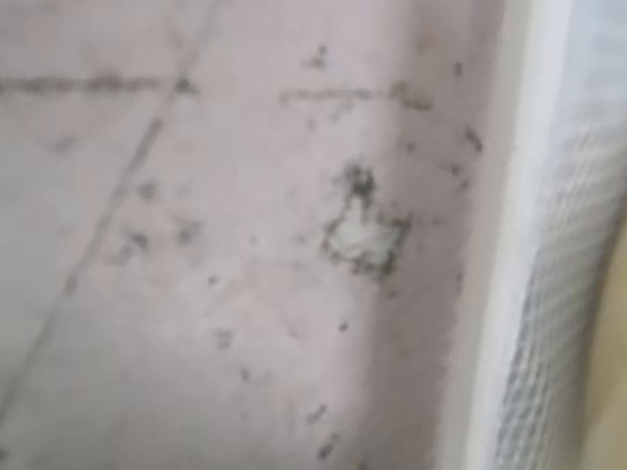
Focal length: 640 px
closer one? the spot at <505, 383> / the spot at <35, 28>
1) the spot at <35, 28>
2) the spot at <505, 383>
Answer: 1
how far away is the spot at <505, 383> from the spot at <384, 200>
1) 6.7 centimeters
2) 13.2 centimeters
3) 1.7 centimeters
4) 3.4 centimeters
Answer: 4
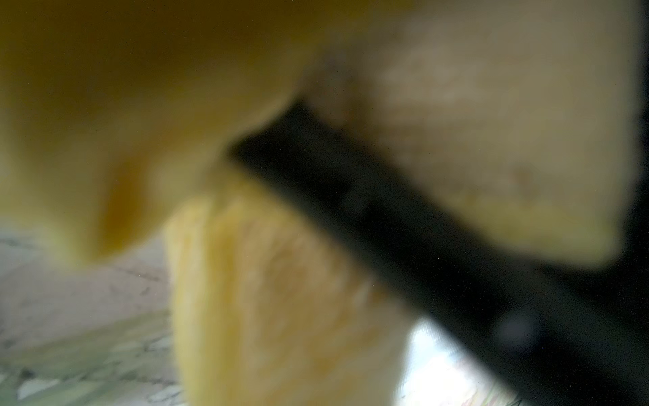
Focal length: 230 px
how far away is the spot at <353, 384> from the spot at <59, 346>
1) 12.3 centimeters
2) 7.2 centimeters
Answer: 2
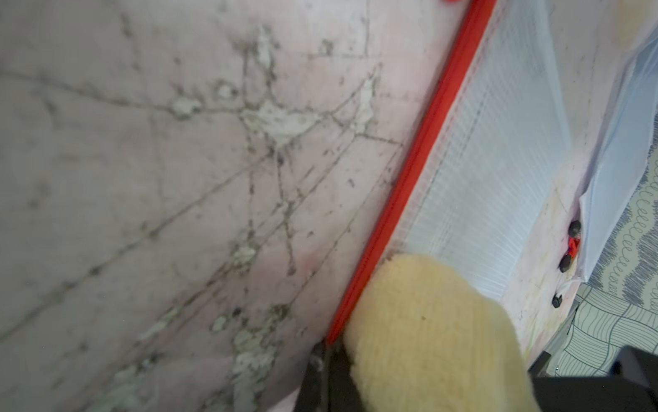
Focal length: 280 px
how far away is the spot at <455, 59> from the spot at <505, 211>
1) 9.5 centimeters
2) 2.2 centimeters
3) 4.6 centimeters
Answer: 1
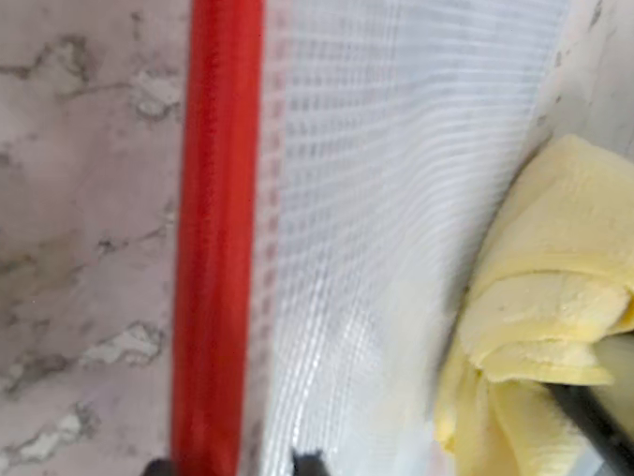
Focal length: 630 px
how far away is the spot at <567, 276> from the spot at <521, 96>
1) 5.2 centimeters
2) 2.4 centimeters
Answer: 1
